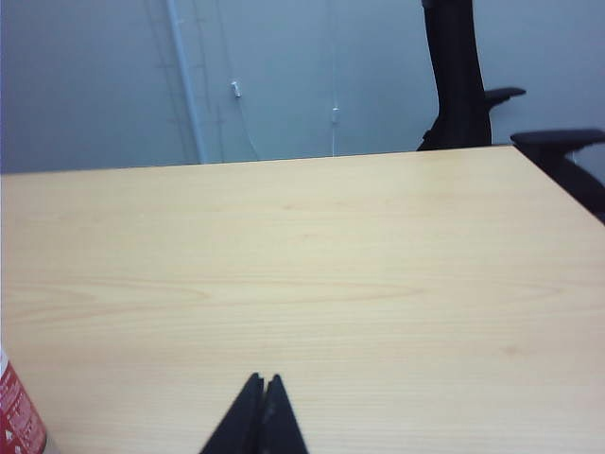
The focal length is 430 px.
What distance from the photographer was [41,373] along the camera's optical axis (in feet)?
1.071

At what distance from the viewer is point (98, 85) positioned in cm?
186.3

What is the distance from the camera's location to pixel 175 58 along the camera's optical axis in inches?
70.81

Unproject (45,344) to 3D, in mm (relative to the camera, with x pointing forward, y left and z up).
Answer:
(355, 216, -98)

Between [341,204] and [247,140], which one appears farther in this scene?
[247,140]

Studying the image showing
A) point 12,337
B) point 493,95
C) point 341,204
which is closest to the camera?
point 12,337

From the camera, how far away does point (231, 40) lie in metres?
1.756

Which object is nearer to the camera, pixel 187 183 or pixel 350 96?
pixel 187 183

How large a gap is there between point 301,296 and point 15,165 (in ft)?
7.204

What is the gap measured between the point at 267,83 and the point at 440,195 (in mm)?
1432

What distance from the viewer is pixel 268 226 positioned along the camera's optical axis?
51.3 centimetres

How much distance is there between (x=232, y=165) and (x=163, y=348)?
1.393 feet

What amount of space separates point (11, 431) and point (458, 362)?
26.6 cm

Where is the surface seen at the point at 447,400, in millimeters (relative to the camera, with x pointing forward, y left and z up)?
(278, -90, -112)

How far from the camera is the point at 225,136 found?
76.43 inches

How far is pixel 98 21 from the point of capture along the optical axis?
1.741m

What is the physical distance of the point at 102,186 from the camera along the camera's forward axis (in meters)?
0.678

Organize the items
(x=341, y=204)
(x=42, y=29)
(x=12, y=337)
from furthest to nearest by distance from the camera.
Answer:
1. (x=42, y=29)
2. (x=341, y=204)
3. (x=12, y=337)

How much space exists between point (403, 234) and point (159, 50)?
167.1cm

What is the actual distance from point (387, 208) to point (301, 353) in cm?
25.8

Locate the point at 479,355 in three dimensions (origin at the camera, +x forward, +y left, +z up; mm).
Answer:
(309, -123, -93)

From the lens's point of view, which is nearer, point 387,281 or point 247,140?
point 387,281

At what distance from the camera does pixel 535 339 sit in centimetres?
31.8
